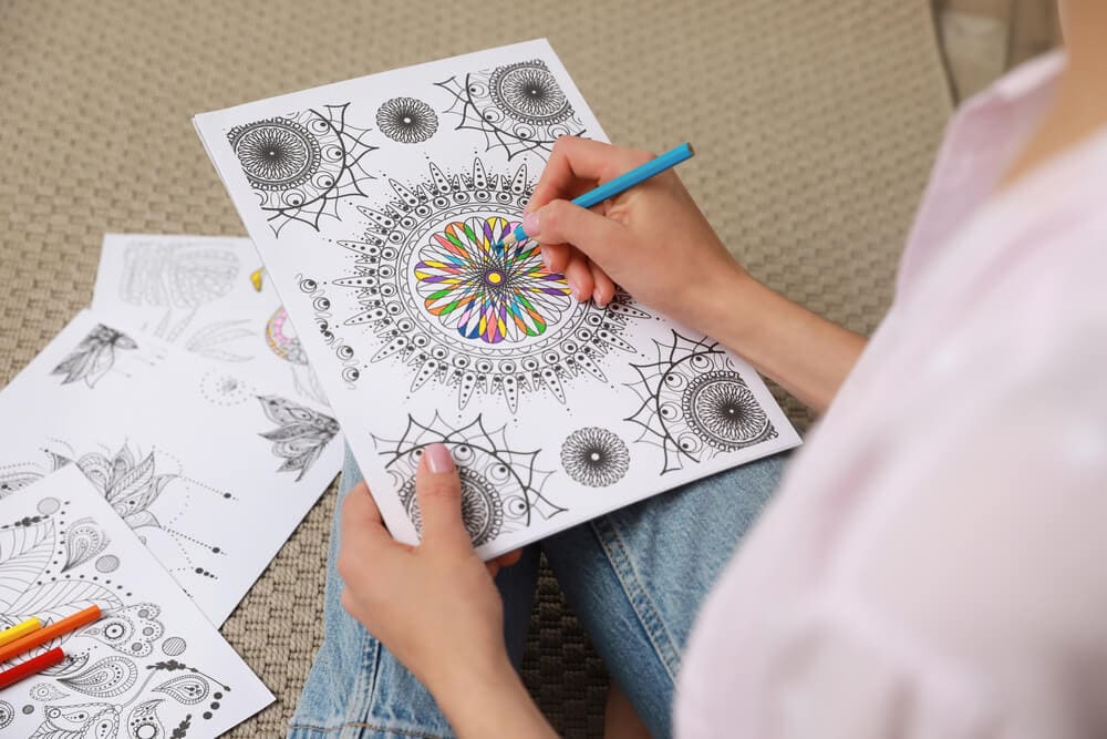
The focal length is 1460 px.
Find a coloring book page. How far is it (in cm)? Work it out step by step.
Pixel: (474, 303)
Endpoints: (279, 99), (651, 493)
Size in pixels = √((651 - 279)² + (493 - 99)²) = 542 px
Actual size ≈ 29.0 cm
Depth = focal length · actual size / size in pixels = 1460 · 29.0 / 542 = 78.1 cm
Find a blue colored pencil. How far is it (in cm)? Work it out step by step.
Pixel: (618, 185)
Endpoints: (498, 245), (691, 147)
Size in pixels = √((691 - 498)² + (245 - 147)²) = 216 px
Actual size ≈ 11.6 cm
Depth = focal length · actual size / size in pixels = 1460 · 11.6 / 216 = 78.4 cm
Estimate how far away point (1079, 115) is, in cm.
55.6
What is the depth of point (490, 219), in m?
0.813
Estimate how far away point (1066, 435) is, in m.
0.473
